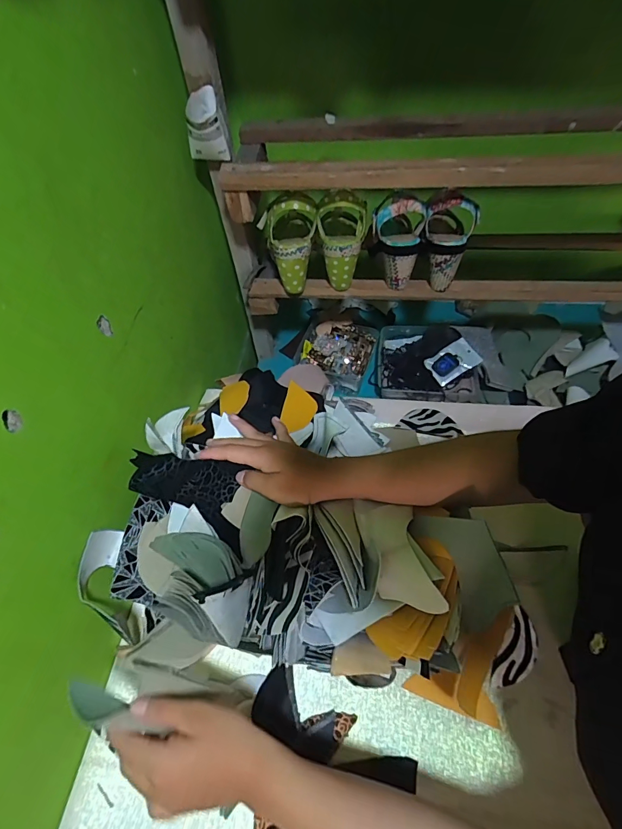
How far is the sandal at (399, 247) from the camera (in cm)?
65.3
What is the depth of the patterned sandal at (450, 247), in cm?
63.6
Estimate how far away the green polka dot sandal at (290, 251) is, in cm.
66.3
